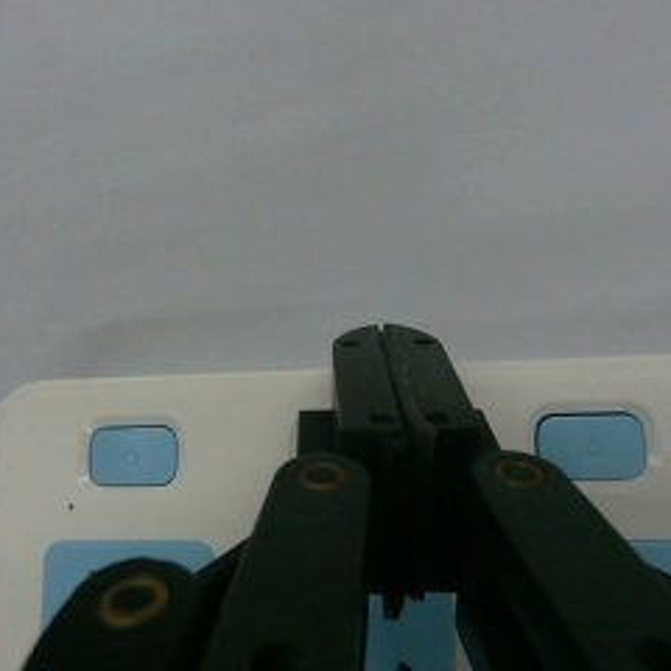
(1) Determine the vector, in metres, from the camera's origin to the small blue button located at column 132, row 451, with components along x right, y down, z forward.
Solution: [-0.038, 0.022, 0.116]
